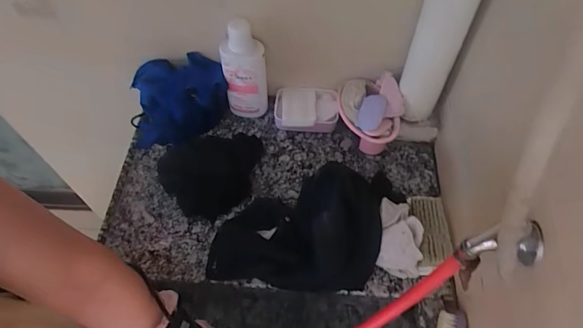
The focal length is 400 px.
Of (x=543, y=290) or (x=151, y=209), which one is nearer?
(x=543, y=290)

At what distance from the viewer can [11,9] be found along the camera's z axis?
2.360 ft

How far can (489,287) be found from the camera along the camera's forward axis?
21.67 inches

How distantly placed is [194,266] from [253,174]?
0.20 meters

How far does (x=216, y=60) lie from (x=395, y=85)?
34.5 centimetres

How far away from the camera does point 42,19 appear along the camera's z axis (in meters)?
0.72

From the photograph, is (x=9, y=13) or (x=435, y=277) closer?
(x=435, y=277)

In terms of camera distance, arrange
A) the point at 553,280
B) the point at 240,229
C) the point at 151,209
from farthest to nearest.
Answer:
1. the point at 151,209
2. the point at 240,229
3. the point at 553,280

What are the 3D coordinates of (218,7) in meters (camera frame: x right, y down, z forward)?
(-0.132, -0.282, 0.711)

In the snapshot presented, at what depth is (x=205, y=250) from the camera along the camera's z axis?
67.2cm

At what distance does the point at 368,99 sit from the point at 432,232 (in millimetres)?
263

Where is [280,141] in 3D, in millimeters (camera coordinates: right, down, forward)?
(-22, -45, 792)

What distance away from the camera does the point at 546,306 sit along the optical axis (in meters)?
0.52

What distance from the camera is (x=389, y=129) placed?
732 mm

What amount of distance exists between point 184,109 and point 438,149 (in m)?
0.48

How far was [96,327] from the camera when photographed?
1.464 ft

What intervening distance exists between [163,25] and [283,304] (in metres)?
0.59

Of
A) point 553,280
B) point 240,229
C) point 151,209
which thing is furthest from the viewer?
point 151,209

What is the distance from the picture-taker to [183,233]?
68.8 cm

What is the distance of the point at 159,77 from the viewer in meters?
0.76

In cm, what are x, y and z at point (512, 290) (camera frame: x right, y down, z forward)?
(29.7, 17.0, 53.3)

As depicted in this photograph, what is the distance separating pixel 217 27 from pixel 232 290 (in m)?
0.51

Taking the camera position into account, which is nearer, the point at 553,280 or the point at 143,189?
the point at 553,280
